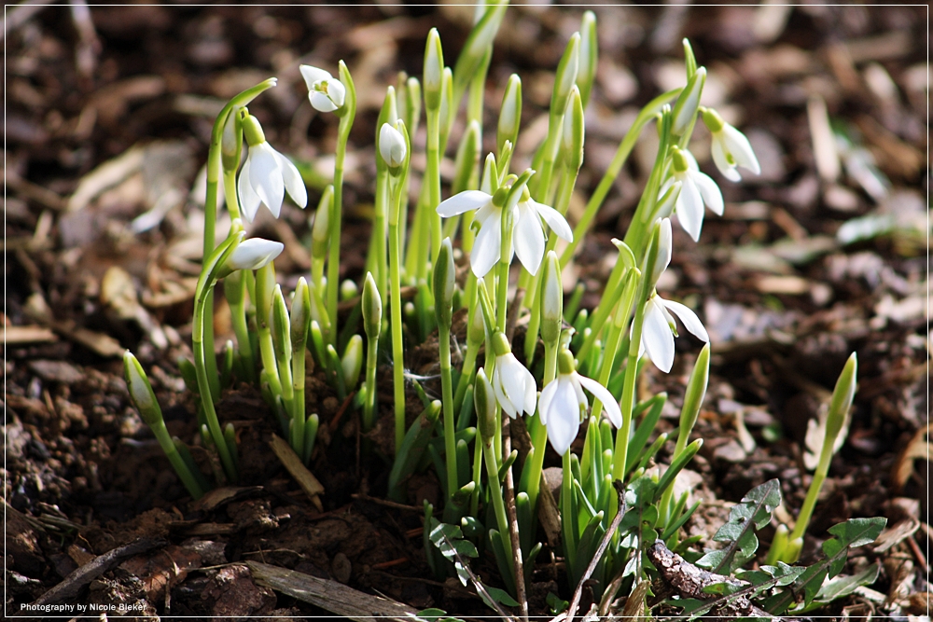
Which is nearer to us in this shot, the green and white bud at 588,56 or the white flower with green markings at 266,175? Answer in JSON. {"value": "white flower with green markings"}
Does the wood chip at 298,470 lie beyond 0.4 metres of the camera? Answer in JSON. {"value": false}
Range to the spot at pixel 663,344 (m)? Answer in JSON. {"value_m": 0.245}
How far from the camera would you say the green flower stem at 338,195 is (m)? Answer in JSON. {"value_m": 0.284}
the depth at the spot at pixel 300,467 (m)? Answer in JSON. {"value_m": 0.293}
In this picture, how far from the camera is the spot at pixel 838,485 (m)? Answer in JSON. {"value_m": 0.346}
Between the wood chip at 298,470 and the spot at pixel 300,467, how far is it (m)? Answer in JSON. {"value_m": 0.001}
